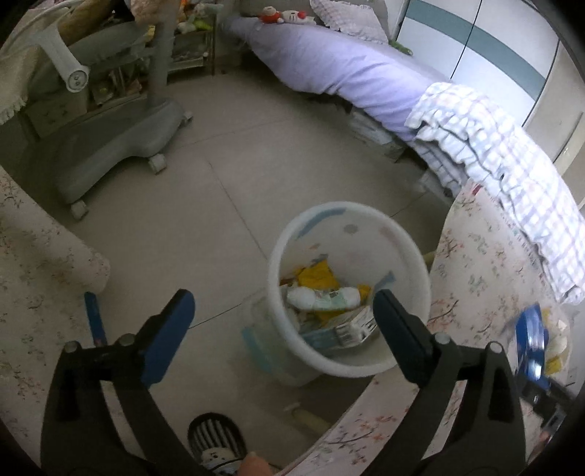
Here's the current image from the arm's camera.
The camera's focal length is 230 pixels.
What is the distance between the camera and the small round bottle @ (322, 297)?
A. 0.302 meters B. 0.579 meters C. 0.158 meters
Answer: A
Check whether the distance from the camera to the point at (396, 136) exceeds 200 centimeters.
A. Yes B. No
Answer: B
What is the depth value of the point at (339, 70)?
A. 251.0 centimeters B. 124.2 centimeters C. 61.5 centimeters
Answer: C
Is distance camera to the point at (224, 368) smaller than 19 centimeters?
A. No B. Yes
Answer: A
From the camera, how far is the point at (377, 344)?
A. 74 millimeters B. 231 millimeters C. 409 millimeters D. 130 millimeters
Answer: B
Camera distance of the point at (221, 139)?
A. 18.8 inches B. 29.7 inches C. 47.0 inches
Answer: B
